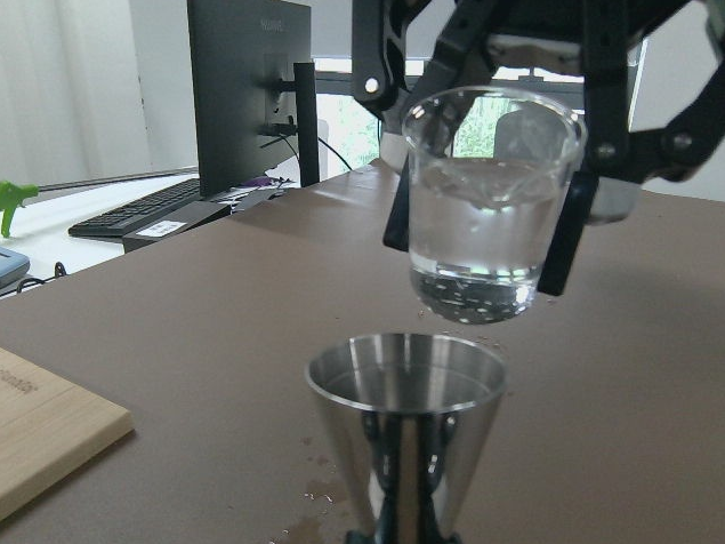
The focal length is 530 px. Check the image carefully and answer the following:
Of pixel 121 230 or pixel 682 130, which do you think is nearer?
pixel 682 130

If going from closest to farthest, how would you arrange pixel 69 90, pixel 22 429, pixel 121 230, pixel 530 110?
pixel 530 110, pixel 22 429, pixel 121 230, pixel 69 90

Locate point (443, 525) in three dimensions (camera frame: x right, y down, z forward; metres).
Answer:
(0.017, 0.053, 0.112)

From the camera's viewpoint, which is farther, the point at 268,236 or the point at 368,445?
the point at 268,236

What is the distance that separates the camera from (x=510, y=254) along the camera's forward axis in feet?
0.477

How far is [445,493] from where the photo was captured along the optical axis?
108mm

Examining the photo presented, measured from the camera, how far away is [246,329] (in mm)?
542

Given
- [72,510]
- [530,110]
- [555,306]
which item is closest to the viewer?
[530,110]

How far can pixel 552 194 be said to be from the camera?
0.139 meters

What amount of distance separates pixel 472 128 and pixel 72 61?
2.610 metres

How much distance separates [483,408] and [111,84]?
98.54 inches

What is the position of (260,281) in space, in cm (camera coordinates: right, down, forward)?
(-12.4, 1.2, 64.9)

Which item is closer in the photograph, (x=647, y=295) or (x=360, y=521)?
(x=360, y=521)

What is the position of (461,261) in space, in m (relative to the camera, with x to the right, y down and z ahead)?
(0.028, -0.003, 0.148)

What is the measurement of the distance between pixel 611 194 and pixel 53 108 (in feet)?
8.758

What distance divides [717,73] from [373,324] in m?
0.425

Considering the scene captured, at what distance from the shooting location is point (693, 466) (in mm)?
370

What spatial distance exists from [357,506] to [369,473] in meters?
0.012

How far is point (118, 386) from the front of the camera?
44.8cm

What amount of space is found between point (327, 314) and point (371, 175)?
26.61 inches

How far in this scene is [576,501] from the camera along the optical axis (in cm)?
34.2

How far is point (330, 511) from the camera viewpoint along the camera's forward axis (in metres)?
0.332

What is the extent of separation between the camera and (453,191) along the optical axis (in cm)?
14.0
